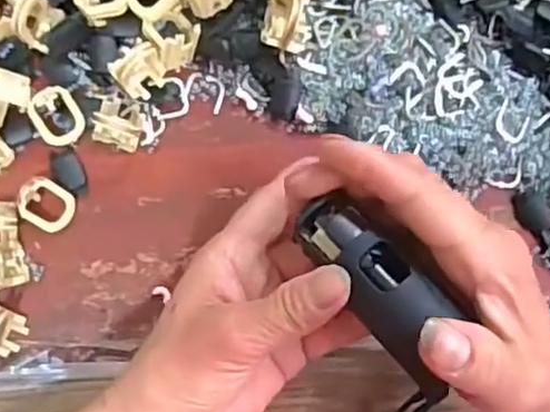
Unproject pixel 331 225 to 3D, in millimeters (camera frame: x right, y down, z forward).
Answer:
(21, 8, 244)

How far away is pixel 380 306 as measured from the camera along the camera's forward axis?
0.773 feet

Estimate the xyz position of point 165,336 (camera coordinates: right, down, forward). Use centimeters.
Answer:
(-4.2, 5.0, 24.7)

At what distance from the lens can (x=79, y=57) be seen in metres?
0.331

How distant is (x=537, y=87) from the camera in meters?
0.341

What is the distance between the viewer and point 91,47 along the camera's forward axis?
330 millimetres

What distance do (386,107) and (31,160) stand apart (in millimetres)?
172

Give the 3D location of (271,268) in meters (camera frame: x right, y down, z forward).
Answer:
(-0.002, 0.027, 0.274)

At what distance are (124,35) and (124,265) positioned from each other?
10.8cm

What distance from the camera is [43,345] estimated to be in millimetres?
320

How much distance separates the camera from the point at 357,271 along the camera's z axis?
23.4 centimetres

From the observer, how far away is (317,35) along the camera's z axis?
33.8cm

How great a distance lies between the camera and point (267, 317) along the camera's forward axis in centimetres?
24.0

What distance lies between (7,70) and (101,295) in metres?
0.112

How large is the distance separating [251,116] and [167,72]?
0.044 meters

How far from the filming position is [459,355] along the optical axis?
0.189 metres
